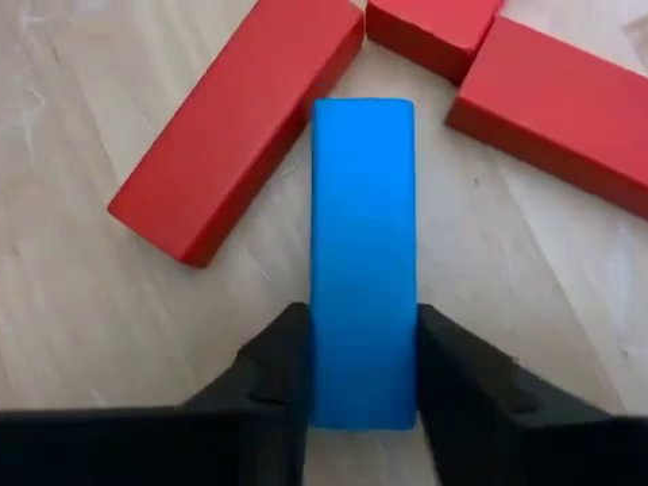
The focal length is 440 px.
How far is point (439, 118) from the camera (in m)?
0.111
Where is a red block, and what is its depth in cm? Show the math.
Location: (222, 146)
Endpoints: (197, 85), (287, 149)
Size in pixels = √((287 − 197)² + (149 − 85)²) = 110 px
Physical size ≈ 2.5 cm
Distance from the camera = focal length × physical size / size in pixels = 440 × 2.5 / 110 = 10.0 cm
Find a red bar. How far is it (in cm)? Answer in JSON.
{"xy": [431, 31], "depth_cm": 10.0}
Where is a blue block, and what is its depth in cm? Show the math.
Location: (362, 227)
Endpoints: (363, 99), (363, 428)
Size in pixels = 428 − 99 = 329 px
Physical size ≈ 7.1 cm
Distance from the camera = focal length × physical size / size in pixels = 440 × 7.1 / 329 = 9.5 cm
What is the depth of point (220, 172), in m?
0.097
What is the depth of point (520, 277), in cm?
10.5
